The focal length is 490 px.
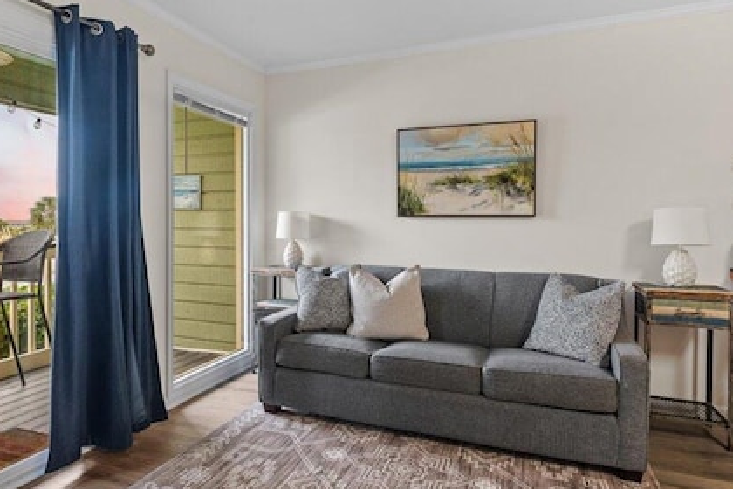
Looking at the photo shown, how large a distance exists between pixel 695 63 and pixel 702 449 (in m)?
2.33

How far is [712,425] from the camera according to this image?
10.4 ft

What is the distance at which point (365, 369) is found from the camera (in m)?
3.00

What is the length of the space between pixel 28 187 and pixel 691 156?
4.01 m

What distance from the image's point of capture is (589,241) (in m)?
3.47

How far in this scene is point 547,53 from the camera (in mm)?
3479

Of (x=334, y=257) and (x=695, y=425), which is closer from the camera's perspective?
(x=695, y=425)

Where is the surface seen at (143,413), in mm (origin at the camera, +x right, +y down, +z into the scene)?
(-1308, 974, 2940)

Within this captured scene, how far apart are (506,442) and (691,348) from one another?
59.5 inches

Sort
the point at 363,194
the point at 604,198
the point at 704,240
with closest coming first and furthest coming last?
the point at 704,240 → the point at 604,198 → the point at 363,194

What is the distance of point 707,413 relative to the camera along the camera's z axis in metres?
3.20

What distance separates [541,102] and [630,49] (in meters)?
0.64

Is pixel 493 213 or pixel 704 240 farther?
pixel 493 213

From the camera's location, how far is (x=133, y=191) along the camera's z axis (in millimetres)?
2788

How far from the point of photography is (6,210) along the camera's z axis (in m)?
2.62

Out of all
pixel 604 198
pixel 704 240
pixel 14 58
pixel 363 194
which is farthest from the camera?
pixel 363 194

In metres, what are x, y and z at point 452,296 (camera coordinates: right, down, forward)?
(0.59, 0.34, 3.44)

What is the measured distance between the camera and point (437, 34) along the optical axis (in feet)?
11.6

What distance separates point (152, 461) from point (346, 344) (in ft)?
3.97

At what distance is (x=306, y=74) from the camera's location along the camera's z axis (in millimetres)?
4212

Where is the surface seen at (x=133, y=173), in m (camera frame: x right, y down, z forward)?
(-1.35, -0.42, 2.79)

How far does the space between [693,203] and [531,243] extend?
1027 millimetres

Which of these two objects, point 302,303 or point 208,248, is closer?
point 302,303
